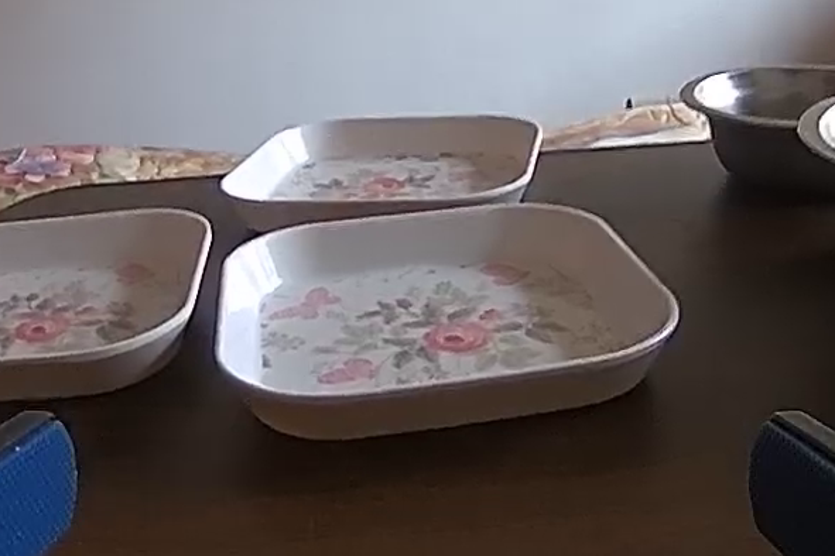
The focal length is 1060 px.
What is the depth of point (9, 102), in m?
2.256
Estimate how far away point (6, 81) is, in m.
2.242
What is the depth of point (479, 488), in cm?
27.6
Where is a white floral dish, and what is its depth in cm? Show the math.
Pixel: (342, 165)
Endpoints: (220, 184), (539, 147)
Size in the image = √((539 - 220)² + (184 - 147)²) = 321 px
True size ≈ 16.7 cm
Distance from the camera = focal length × true size / size in the image = 1060 × 16.7 / 321 = 55.1 cm
